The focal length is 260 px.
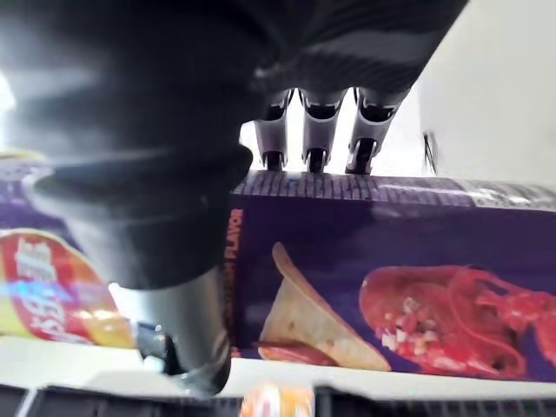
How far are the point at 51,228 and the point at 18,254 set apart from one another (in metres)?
0.02

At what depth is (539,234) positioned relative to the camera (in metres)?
0.09

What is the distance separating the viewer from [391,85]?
0.272 ft

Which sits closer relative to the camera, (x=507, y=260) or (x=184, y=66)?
(x=184, y=66)

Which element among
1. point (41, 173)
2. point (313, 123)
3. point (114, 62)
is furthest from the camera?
point (313, 123)

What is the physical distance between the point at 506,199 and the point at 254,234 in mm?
88

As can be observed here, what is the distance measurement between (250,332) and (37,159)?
9.4 cm

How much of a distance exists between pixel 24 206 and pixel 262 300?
0.276ft

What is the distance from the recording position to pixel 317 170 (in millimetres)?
145

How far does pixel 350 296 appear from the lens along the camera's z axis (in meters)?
0.09

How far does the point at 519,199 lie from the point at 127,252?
0.402ft

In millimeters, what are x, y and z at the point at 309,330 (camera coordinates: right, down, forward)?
(14, 39, 92)

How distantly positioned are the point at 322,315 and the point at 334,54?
0.08m

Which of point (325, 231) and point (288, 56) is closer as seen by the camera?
point (288, 56)

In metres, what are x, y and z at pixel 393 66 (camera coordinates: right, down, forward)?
(0.034, -0.042, 0.073)

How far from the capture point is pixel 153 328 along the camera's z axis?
0.222ft

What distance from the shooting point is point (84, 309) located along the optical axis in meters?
0.09

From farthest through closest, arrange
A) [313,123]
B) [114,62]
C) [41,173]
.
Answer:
1. [313,123]
2. [41,173]
3. [114,62]

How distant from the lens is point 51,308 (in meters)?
0.09

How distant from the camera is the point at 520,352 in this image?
0.09 m

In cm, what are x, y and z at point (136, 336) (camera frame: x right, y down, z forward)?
(-3.5, 3.1, 6.9)

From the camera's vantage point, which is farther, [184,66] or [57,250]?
[57,250]

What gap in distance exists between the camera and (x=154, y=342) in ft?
0.23
